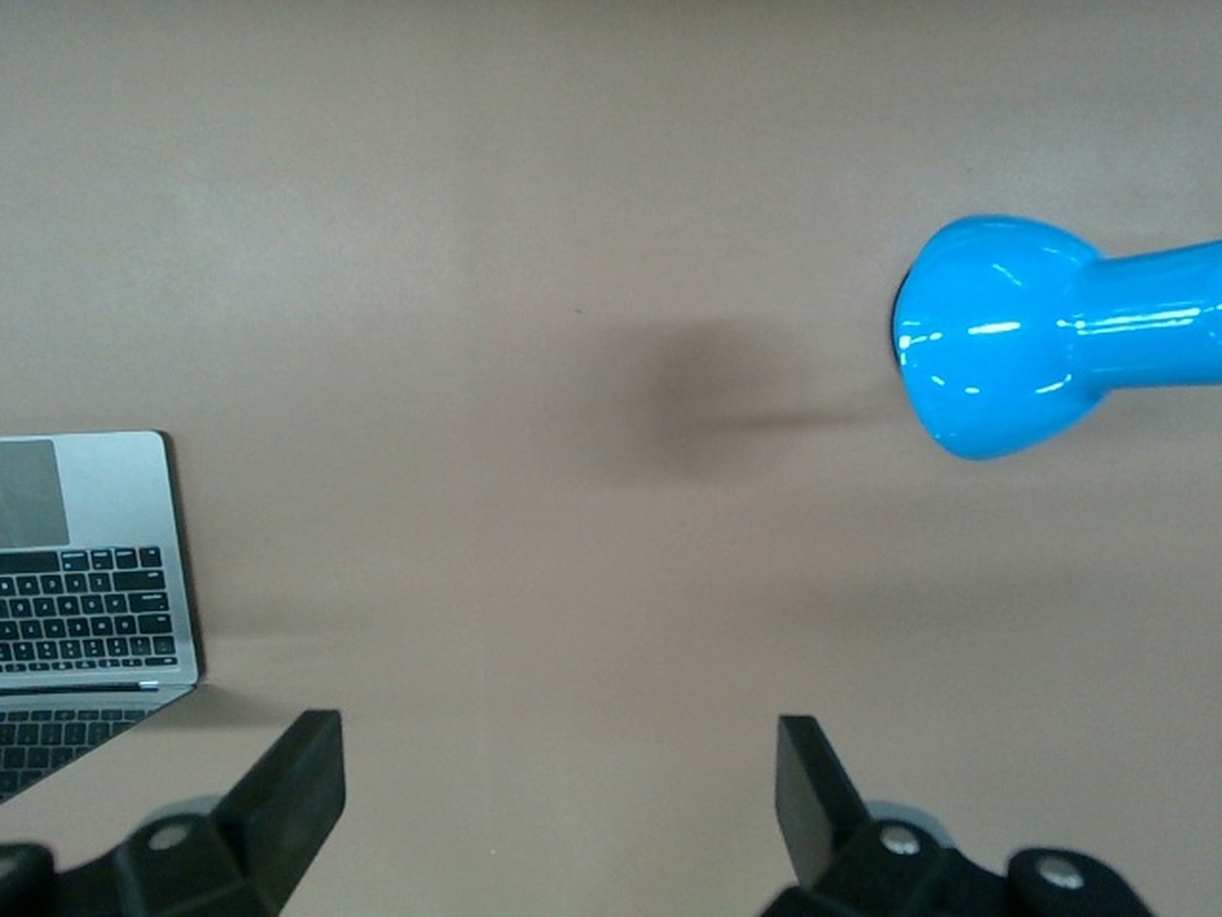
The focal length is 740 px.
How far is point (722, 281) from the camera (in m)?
0.559
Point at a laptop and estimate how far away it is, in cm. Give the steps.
Pixel: (100, 644)
Edge pixels: (100, 432), (100, 744)
Size in pixels = 744 - 432 = 312 px
Real size: about 24.6 cm
Distance from the camera = focal length * real size / size in pixels = 740 * 24.6 / 312 = 58.3 cm
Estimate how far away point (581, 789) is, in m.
0.628
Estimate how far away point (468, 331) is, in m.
0.564
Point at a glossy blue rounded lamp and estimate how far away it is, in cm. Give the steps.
Pixel: (1020, 325)
Edge pixels: (1056, 228), (1056, 432)
Size in pixels = 432 - 228 = 204 px
Real size: about 9.1 cm
Distance from the camera = focal length * real size / size in pixels = 740 * 9.1 / 204 = 33.0 cm
